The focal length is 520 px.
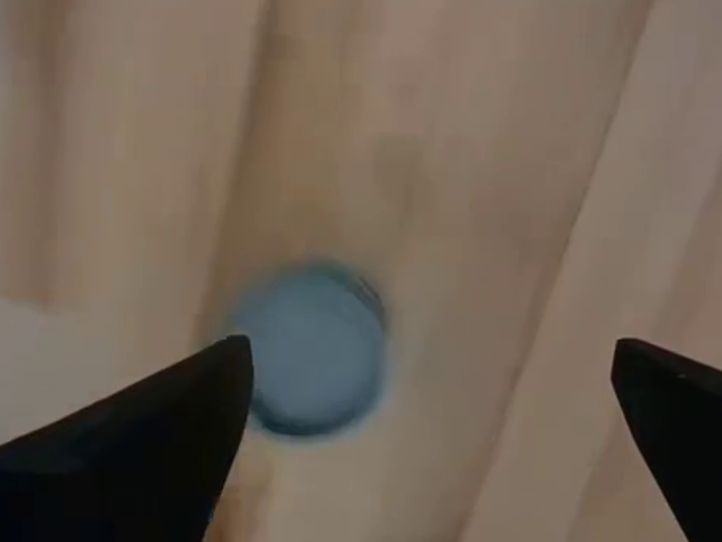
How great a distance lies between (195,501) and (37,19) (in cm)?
20.0

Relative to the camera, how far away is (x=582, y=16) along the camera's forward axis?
18.7 centimetres

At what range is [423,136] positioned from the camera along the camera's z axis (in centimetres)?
20.1

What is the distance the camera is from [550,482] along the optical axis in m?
0.23

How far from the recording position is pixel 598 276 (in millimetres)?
209

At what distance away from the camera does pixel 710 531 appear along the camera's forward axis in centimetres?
7.6

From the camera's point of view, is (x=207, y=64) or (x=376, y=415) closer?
(x=207, y=64)

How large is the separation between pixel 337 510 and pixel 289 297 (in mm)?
109

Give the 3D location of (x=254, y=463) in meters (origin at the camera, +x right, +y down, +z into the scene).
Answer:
(-0.048, 0.088, 0.238)

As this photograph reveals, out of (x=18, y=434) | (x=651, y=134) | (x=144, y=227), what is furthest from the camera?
(x=18, y=434)

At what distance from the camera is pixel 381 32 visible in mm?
194

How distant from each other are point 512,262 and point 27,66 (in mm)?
204

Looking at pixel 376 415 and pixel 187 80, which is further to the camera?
pixel 376 415

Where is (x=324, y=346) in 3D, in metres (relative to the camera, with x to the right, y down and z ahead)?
(-0.013, 0.029, 0.196)

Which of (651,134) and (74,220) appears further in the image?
(74,220)

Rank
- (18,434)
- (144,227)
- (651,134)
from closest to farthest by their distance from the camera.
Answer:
1. (651,134)
2. (144,227)
3. (18,434)

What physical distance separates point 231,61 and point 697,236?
0.20 meters

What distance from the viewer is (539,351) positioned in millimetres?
217

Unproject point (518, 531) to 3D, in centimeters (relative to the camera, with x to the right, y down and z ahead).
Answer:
(7.5, 12.4, 23.8)

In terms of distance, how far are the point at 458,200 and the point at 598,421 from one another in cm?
11.8

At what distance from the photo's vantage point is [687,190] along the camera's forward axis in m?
0.20

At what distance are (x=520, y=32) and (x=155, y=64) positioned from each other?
13.9 centimetres

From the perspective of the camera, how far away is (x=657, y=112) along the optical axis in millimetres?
192
